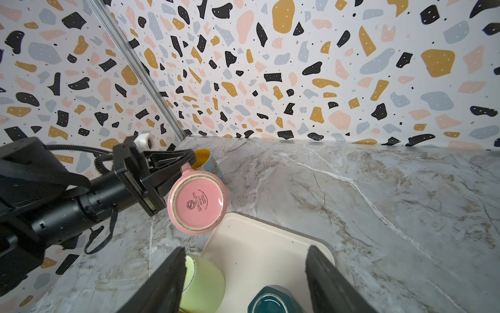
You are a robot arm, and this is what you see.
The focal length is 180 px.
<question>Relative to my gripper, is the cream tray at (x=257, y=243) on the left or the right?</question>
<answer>Right.</answer>
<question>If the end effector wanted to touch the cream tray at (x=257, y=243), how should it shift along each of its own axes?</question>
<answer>Right: 2.8 centimeters / down: 25.4 centimeters / forward: 20.4 centimeters.</answer>
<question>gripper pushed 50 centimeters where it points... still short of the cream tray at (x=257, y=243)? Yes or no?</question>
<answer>No.</answer>
